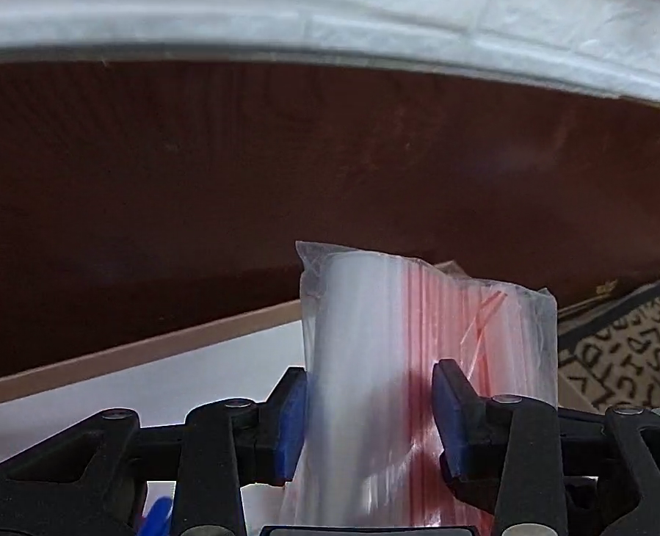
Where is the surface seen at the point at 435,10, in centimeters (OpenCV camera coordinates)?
(5.1, -12.6, 24.5)

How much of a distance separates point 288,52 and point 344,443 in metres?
0.149

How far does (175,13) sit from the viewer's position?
18.6cm

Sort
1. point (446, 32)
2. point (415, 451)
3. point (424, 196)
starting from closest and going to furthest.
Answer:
1. point (415, 451)
2. point (446, 32)
3. point (424, 196)

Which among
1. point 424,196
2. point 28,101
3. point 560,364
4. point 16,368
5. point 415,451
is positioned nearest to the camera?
point 415,451

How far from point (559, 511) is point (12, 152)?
0.637ft

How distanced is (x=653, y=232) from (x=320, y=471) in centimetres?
51.8

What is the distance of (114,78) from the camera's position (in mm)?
174

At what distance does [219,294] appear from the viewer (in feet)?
0.883

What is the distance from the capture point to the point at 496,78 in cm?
26.2

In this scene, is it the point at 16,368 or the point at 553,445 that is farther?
the point at 16,368

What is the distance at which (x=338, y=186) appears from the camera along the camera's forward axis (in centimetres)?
25.9

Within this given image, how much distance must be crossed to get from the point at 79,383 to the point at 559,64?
331mm

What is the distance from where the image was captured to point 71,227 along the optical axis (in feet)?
0.666

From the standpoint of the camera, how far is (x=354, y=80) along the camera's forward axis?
22.4 cm

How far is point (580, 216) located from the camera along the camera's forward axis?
399 millimetres

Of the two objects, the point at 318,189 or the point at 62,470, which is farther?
the point at 318,189

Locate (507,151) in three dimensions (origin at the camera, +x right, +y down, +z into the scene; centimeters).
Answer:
(10.3, -6.8, 30.4)

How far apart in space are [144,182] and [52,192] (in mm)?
38

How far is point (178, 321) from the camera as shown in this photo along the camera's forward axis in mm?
269

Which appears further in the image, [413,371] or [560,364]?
[560,364]

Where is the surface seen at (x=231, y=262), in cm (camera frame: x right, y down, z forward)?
(-4.7, -0.2, 25.9)

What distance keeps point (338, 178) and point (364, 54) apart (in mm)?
60
